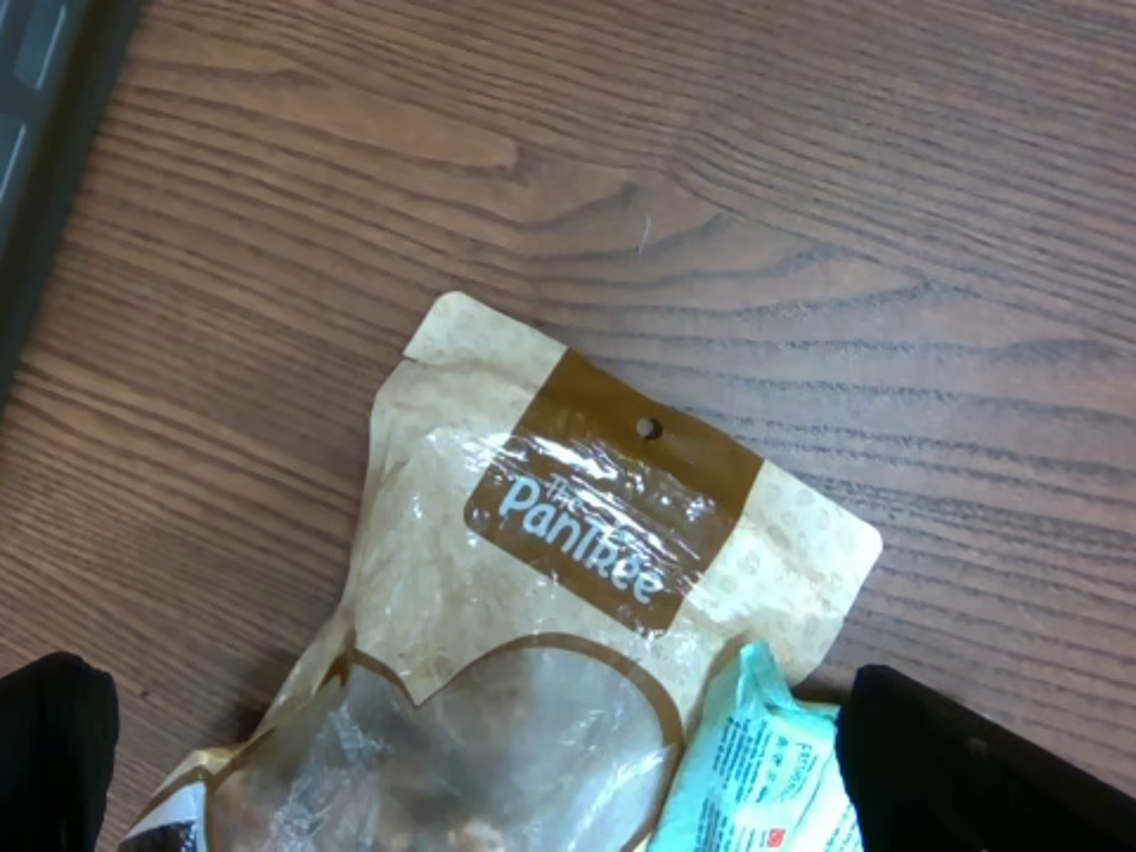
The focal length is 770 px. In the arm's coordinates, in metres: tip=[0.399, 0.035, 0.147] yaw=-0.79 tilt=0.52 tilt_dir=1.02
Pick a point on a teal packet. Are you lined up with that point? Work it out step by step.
Teal packet: at (758, 796)
Going straight down, the gripper lands at: (524, 564)
Error right in the image ≈ 0.065 m
Error up in the image ≈ -0.060 m
Image right, in the arm's axes = (cos(yaw), sin(yaw)) = (cos(-0.79), sin(-0.79)) = (0.704, -0.710)
Image up, in the arm's axes = (-sin(yaw), cos(yaw)) = (0.710, 0.704)
Move = error right · image right + error up · image up = 0.065 · (0.704, -0.710) + (-0.060) · (0.710, 0.704) = (0.003, -0.088) m
New position = tip + move = (0.399, 0.035) + (0.003, -0.088) = (0.402, -0.053) m
Length of the move = √(0.003² + (-0.088)²) = 0.088 m
Lined up (within 0.02 m)? 0.088 ≥ 0.02, so no
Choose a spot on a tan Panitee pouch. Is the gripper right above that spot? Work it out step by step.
Tan Panitee pouch: at (590, 545)
Going straight down, the gripper lands at: (524, 564)
Error right in the image ≈ 0.019 m
Error up in the image ≈ 0.005 m
Image right, in the arm's axes = (cos(yaw), sin(yaw)) = (cos(-0.79), sin(-0.79)) = (0.704, -0.710)
Image up, in the arm's axes = (-sin(yaw), cos(yaw)) = (0.710, 0.704)
Move = error right · image right + error up · image up = 0.019 · (0.704, -0.710) + 0.005 · (0.710, 0.704) = (0.017, -0.010) m
New position = tip + move = (0.399, 0.035) + (0.017, -0.010) = (0.416, 0.025) m
Length of the move = √(0.017² + (-0.010)²) = 0.01972 m
Lined up (within 0.02 m)? 0.01972 < 0.02, so yes
